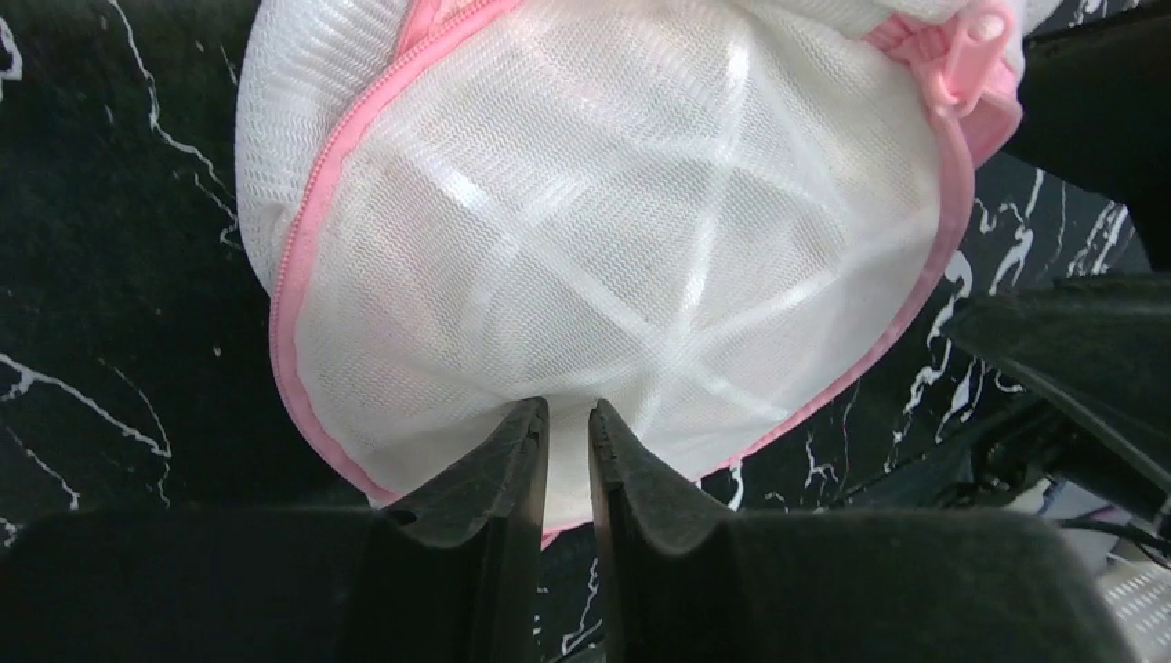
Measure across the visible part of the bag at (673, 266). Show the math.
Physical size ~ 16.3 cm
Opposite edges: (253, 266), (945, 266)
Apparent size = 945 - 253 = 692 px
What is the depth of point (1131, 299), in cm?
10.4
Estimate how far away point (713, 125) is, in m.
0.118
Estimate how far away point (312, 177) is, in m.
0.108
